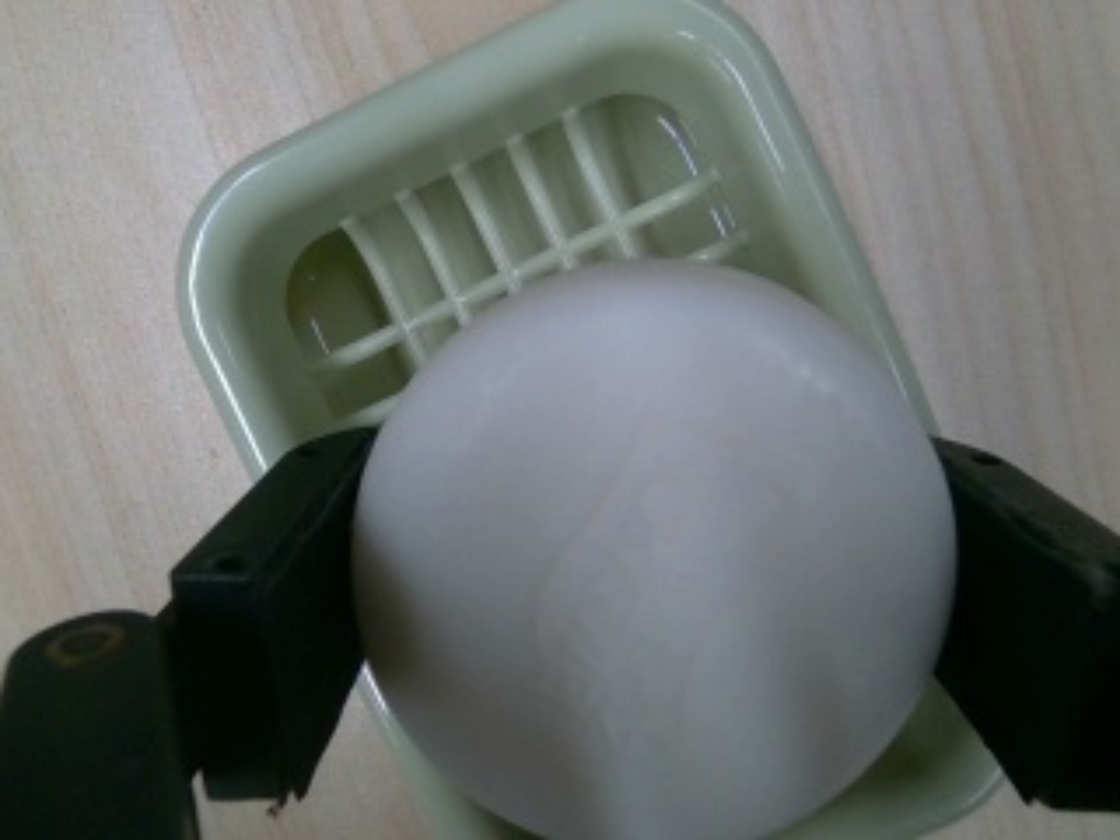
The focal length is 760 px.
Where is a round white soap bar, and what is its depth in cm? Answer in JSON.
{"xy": [656, 565], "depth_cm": 6.6}
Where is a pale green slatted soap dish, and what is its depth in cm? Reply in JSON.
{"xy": [593, 141], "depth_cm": 10.8}
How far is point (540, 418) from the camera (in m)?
0.066
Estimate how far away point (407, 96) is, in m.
0.095
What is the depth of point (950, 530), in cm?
7.3
